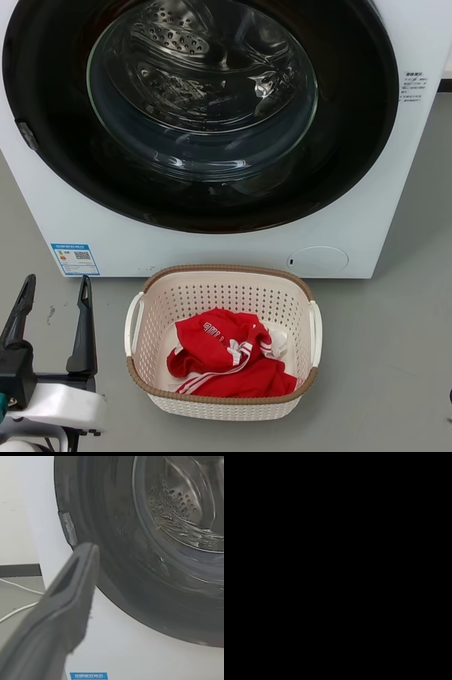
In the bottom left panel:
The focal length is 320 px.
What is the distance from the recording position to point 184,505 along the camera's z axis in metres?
0.486

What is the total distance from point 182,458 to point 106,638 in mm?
325

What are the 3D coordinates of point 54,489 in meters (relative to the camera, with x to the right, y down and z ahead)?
(-0.073, -0.102, 0.430)

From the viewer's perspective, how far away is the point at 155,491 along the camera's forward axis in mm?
466

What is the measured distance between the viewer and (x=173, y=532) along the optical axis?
1.648ft

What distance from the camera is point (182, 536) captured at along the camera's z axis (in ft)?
1.663

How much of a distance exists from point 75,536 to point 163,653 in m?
0.274

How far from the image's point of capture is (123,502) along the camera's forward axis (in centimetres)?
44.9

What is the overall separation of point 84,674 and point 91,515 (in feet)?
1.091

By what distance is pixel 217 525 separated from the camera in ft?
1.646

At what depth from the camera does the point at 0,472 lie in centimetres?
108.3

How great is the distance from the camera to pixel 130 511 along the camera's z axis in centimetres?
45.8

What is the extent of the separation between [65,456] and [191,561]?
24.6 cm

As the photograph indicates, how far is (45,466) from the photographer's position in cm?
44.1

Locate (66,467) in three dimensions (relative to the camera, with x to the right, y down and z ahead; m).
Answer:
(-0.057, -0.124, 0.406)

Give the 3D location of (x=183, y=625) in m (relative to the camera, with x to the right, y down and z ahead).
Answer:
(0.108, 0.088, 0.498)
